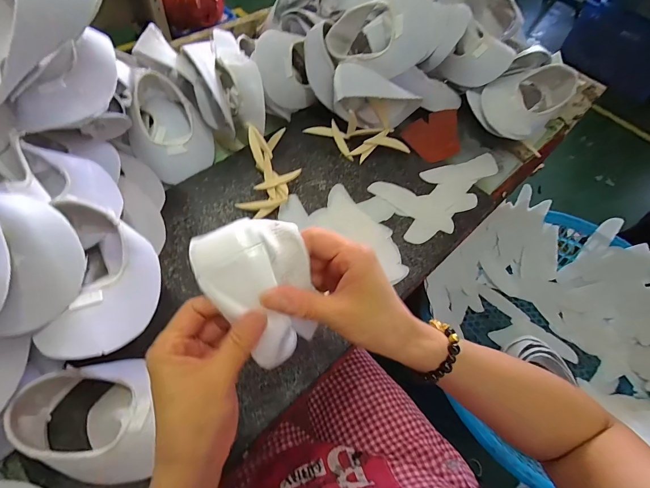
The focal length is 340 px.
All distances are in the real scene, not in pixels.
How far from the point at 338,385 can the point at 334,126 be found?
40.8 centimetres

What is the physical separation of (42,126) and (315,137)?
1.161 feet

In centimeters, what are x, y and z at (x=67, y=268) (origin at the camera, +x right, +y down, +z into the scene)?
(-22.3, 2.1, 29.3)

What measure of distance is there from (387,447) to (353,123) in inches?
18.19

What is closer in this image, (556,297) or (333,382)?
(333,382)

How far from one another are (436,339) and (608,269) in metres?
0.69

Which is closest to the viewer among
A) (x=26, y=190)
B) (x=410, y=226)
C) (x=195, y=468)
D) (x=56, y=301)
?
(x=195, y=468)

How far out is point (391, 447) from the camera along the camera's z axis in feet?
1.42

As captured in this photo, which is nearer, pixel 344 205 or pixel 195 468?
pixel 195 468

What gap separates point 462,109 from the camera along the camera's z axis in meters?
0.59

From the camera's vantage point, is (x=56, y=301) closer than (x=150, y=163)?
Yes

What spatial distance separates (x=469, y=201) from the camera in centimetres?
51.3

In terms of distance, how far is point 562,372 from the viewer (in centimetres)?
61.6

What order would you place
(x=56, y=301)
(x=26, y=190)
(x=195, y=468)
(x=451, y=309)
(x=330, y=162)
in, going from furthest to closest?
(x=451, y=309)
(x=330, y=162)
(x=26, y=190)
(x=56, y=301)
(x=195, y=468)

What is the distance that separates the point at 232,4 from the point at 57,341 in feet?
6.57

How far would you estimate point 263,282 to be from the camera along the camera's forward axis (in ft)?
0.80

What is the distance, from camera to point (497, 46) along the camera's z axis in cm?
53.4

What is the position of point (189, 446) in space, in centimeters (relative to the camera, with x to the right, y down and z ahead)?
(-8.3, 12.5, 20.8)

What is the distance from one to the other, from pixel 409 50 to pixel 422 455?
1.824ft

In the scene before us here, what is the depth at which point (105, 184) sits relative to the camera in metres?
0.39

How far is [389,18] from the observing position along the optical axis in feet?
1.58

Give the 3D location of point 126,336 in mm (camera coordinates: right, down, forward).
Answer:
(-179, 83, 304)

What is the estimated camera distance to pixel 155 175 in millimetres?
489
